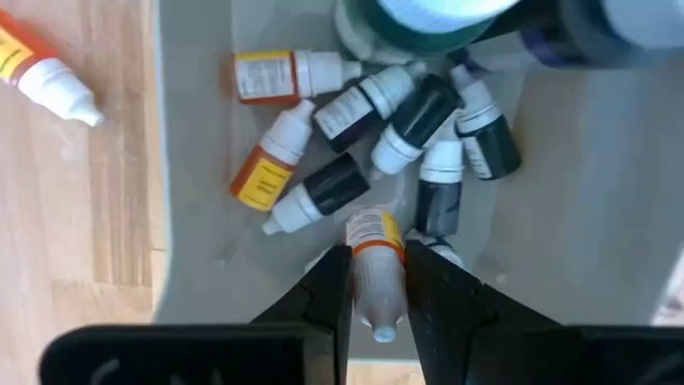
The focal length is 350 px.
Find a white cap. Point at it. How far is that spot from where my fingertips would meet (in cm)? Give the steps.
Where the fingertips would meet: at (377, 252), depth ~ 10.9 cm
White cap: at (50, 85), depth ~ 12.8 cm
Ahead = object depth - fingertip depth = 12.8 - 10.9 = 1.9 cm
Right of the fingertips ~ -12.0 cm
Down from the fingertips ~ -5.9 cm
Distance = sqrt(ahead**2 + right**2 + down**2) = sqrt(1.9**2 + (-12.0)**2 + (-5.9)**2) = 13.5 cm
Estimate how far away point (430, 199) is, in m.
0.146
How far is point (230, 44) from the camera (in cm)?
14.0
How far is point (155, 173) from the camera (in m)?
0.155
